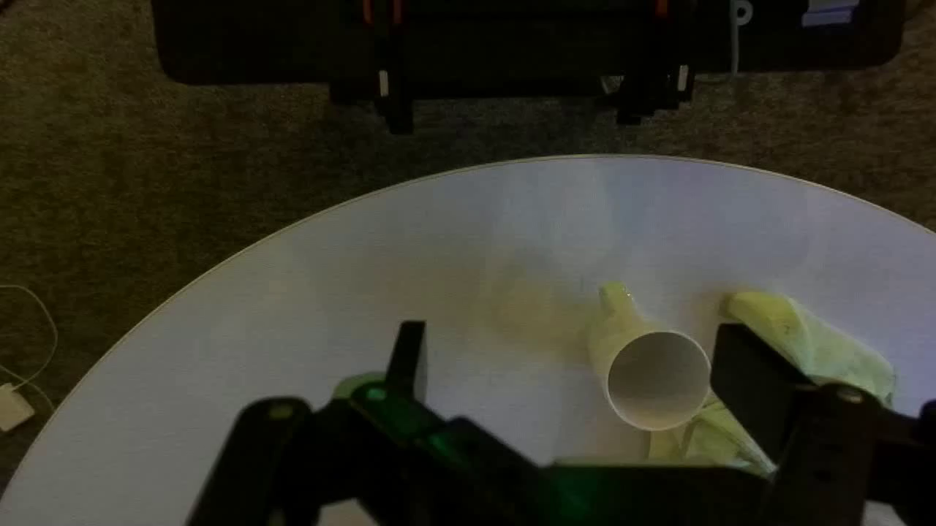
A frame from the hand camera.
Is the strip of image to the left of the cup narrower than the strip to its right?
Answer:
No
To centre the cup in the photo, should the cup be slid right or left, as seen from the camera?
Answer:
Left
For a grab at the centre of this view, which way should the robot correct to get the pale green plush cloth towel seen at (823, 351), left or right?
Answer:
Right
